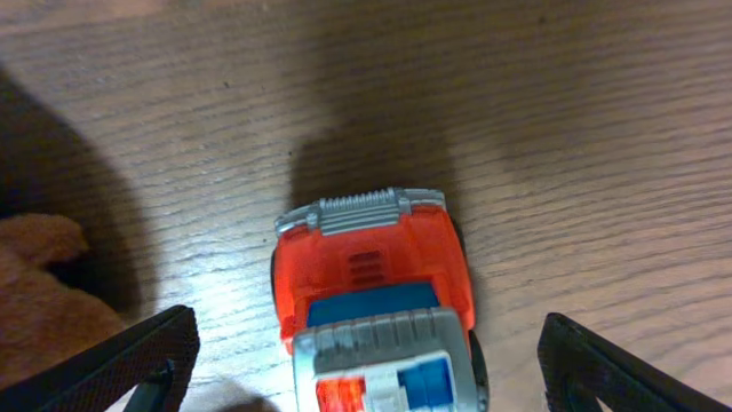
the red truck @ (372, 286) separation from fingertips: 0.5 inches.
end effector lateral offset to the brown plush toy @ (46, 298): Left 4.0 inches.
